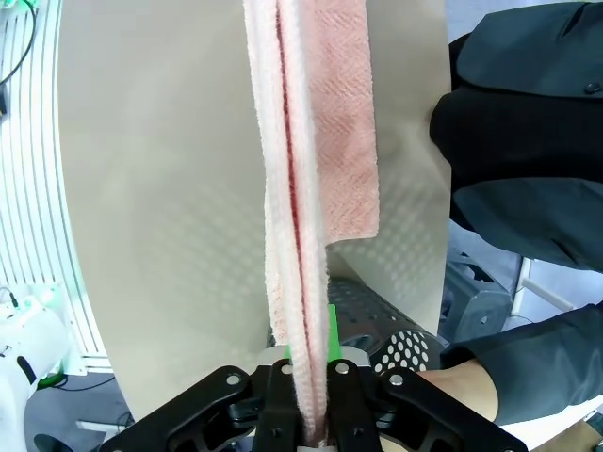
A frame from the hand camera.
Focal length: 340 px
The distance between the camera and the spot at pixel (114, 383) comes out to 156 centimeters.
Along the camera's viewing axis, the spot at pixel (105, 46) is 38 centimeters out.
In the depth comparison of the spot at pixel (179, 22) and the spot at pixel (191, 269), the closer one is the spot at pixel (179, 22).
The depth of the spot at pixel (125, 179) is 43 centimeters.
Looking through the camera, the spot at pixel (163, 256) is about 47 centimeters away.
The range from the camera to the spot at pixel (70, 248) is 58 centimeters.
